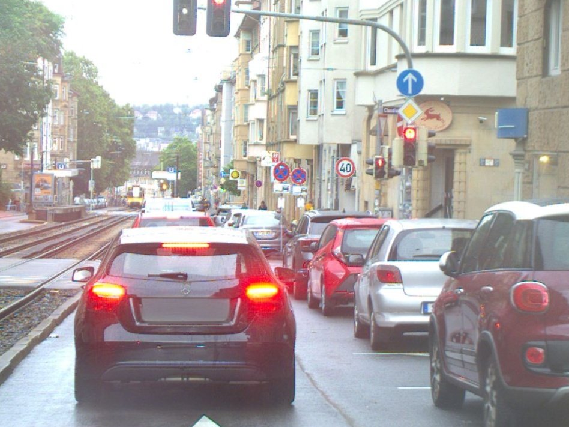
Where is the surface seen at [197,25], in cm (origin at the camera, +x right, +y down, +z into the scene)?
(-183, -393, 4333)

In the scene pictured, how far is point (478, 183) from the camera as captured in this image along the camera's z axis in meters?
56.0

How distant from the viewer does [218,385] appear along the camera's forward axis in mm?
15816

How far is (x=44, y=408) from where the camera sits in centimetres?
1589

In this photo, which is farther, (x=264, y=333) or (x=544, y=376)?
(x=264, y=333)

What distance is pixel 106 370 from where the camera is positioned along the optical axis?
617 inches

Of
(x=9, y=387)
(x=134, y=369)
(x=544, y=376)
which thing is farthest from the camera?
(x=9, y=387)

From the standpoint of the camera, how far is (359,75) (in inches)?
3106

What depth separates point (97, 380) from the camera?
15.6 metres

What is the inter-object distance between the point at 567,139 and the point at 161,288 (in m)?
22.4

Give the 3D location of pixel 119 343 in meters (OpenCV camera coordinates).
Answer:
(-1.26, 0.99, 15.67)

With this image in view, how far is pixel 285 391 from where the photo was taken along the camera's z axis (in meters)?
16.0

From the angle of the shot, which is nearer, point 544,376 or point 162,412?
point 544,376

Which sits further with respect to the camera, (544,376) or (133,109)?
(133,109)

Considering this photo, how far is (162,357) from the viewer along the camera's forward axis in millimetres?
15551

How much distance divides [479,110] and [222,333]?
40.8 m

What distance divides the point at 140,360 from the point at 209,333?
0.57 metres

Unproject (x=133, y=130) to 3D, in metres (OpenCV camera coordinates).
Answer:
(-1.15, -0.63, 15.61)

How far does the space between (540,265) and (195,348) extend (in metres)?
2.94

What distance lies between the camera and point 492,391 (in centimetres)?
1355

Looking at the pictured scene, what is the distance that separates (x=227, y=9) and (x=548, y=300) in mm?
30367

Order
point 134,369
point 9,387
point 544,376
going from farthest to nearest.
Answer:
1. point 9,387
2. point 134,369
3. point 544,376

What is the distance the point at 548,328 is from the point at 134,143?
389cm
